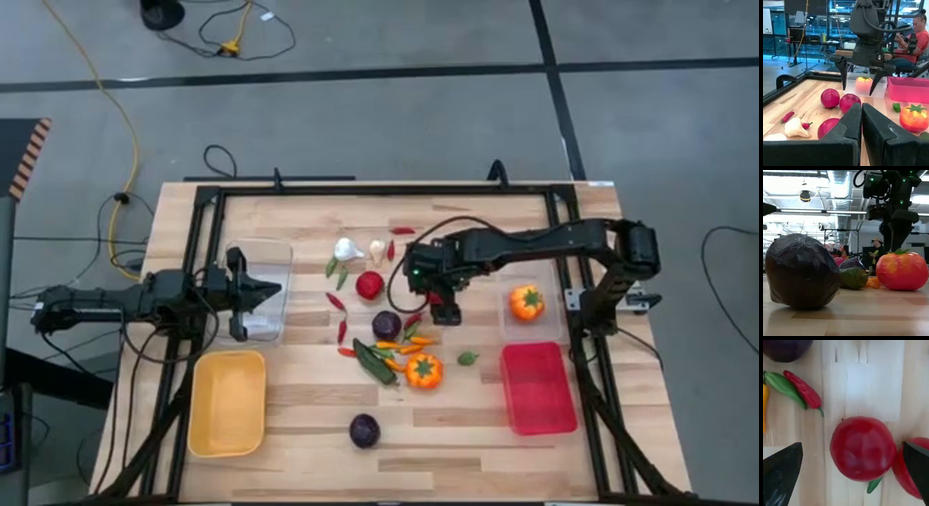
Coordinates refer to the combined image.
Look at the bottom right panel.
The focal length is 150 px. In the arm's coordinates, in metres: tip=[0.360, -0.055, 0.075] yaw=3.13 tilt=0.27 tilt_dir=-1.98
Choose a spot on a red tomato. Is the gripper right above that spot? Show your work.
Red tomato: at (862, 448)
Spot straight below the gripper: (847, 440)
Offset right in the image ≈ 0.014 m
Offset up in the image ≈ -0.006 m
Image right, in the arm's axes = (cos(yaw), sin(yaw)) = (cos(3.13), sin(3.13)) = (-1.000, 0.012)
Image up, in the arm's axes = (-sin(yaw), cos(yaw)) = (-0.012, -1.000)
Move = offset right * image right + offset up * image up = 0.014 * (-1.000, 0.012) + (-0.006) * (-0.012, -1.000) = (-0.014, 0.006) m
New position = tip + move = (0.360, -0.055) + (-0.014, 0.006) = (0.346, -0.049) m
Length of the move = sqrt((-0.014)^2 + 0.006^2) = 0.015 m
Lined up (within 0.02 m)? 0.015 < 0.02, so yes
